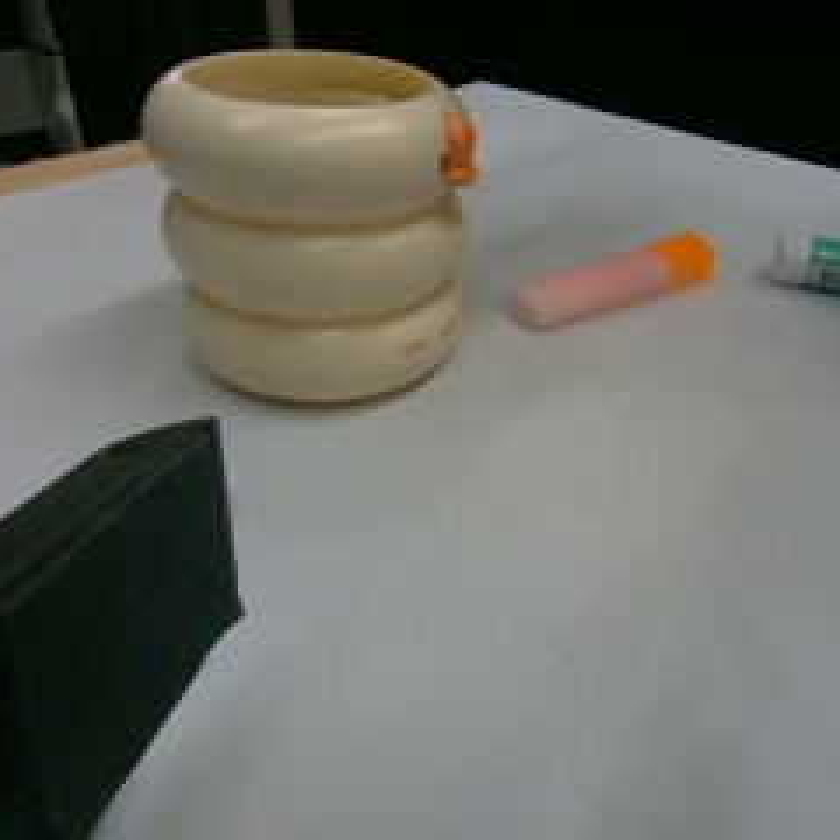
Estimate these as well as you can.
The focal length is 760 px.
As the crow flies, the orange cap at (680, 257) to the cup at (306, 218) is 0.202 m.
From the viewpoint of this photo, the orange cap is 0.368 m away.
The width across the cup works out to 0.095 m.
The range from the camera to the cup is 0.223 m.
